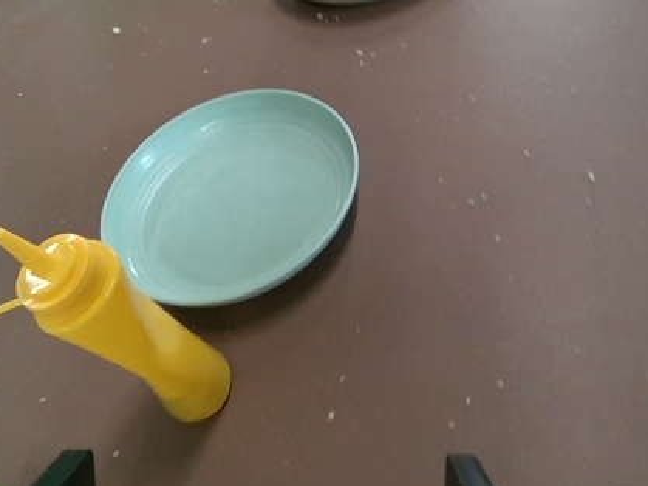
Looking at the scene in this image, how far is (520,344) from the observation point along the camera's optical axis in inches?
13.29

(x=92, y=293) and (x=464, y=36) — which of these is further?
(x=464, y=36)

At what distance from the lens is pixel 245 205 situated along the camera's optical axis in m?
0.444

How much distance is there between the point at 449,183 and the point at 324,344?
5.63 inches

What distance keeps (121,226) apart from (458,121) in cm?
26.5

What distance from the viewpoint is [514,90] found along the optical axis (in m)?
0.451

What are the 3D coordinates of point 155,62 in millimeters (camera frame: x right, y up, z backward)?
(-169, 180, -597)

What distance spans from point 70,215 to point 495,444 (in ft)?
1.241

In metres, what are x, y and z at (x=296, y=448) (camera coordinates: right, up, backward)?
(-0.016, -0.116, -0.336)

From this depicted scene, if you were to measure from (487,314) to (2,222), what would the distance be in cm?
41.6

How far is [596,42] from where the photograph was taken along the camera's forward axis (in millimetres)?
458

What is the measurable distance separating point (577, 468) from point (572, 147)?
0.698 ft

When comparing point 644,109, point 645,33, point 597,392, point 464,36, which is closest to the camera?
point 597,392

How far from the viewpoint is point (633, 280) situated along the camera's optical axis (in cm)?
34.3

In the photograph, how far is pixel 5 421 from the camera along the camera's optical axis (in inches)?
15.58

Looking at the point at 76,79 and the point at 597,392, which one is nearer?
the point at 597,392

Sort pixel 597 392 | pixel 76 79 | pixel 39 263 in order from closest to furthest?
pixel 39 263, pixel 597 392, pixel 76 79

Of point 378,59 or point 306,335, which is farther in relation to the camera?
point 378,59

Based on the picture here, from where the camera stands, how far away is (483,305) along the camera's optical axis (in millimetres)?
357

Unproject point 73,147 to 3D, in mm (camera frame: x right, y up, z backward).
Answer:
(-233, 88, -551)

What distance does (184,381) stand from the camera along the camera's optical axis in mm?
321

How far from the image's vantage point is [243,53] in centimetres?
56.6

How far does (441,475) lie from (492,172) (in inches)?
8.08
